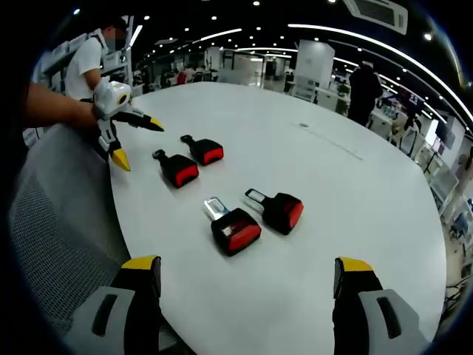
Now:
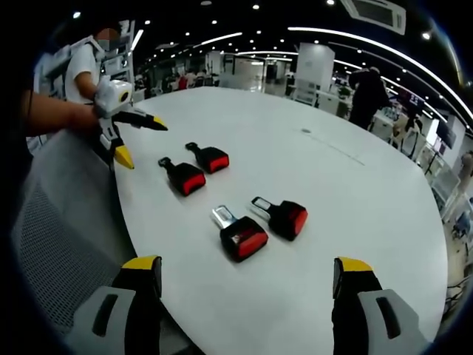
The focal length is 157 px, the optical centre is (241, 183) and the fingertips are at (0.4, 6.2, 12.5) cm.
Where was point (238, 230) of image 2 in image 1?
[230, 222]
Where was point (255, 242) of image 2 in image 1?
[247, 235]
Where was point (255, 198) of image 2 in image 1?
[249, 190]
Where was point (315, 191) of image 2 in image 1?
[311, 184]
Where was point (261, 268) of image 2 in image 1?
[255, 263]
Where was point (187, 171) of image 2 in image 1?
[180, 162]
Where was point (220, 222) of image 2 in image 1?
[212, 214]
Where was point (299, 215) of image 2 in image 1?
[294, 208]
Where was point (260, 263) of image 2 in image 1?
[254, 257]
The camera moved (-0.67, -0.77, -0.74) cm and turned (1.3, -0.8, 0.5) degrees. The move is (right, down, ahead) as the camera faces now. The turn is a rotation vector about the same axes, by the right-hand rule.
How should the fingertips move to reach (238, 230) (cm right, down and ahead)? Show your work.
Match in image 1: (230, 222)
Lens distortion: small
Without the rotation = (230, 222) rotated by (-1.3, 0.8, -0.5) degrees = (233, 226)
Parallax in x = 233 − 238 = -5 px, too small to triangulate
Depth ≈ 19.4 cm
Right of the camera = (x − centre x) × depth ÷ focal length = (238 − 241) × 19.4 ÷ 157 = -0.4 cm
Down from the camera = (y − centre y) × depth ÷ focal length = (230 − 183) × 19.4 ÷ 157 = 5.8 cm
Offset = (right, down, depth) − fingertips = (-0.4, 5.8, 19.4) − (0.4, 6.2, 12.5) = (-0.8, -0.4, 6.9) cm
Between the fingers? no
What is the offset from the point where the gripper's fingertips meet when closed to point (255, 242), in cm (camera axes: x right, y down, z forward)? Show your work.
Match in image 1: (247, 235)
Lens distortion: small
Without the rotation = (247, 235) rotated by (-1.3, 0.8, -0.5) degrees = (250, 239)
Parallax in x = 250 − 255 = -5 px, too small to triangulate
Depth ≈ 18.7 cm
Right of the camera ≈ 1.7 cm
Down from the camera ≈ 7.4 cm
Offset = (right, down, depth) − fingertips = (1.7, 7.4, 18.7) − (0.4, 6.2, 12.5) = (1.3, 1.2, 6.2) cm
Between the fingers? no
